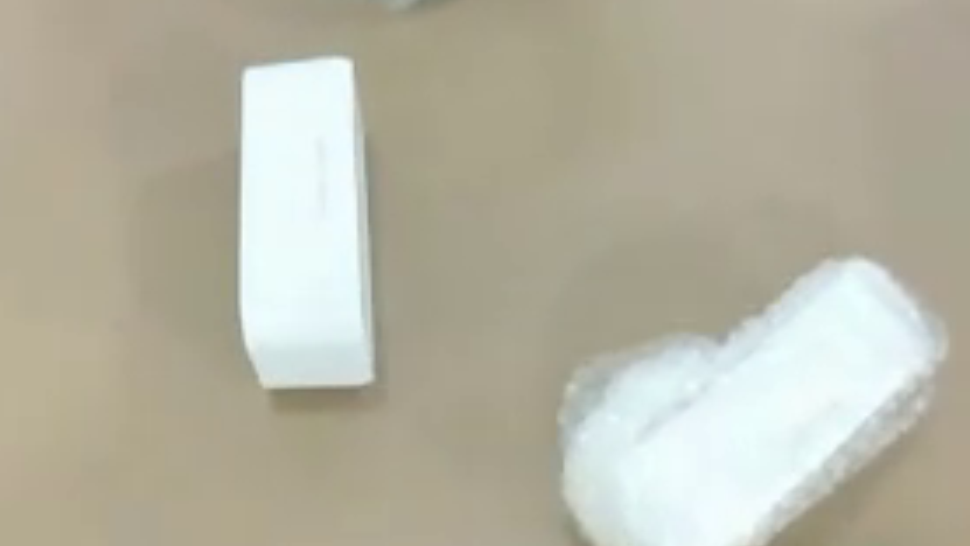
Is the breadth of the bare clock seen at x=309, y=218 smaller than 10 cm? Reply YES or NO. YES.
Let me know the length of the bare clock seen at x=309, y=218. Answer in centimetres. 13.9
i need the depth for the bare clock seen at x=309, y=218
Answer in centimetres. 50.6
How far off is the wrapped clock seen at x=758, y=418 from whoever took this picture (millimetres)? 445
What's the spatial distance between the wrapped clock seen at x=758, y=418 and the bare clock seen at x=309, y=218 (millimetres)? 190
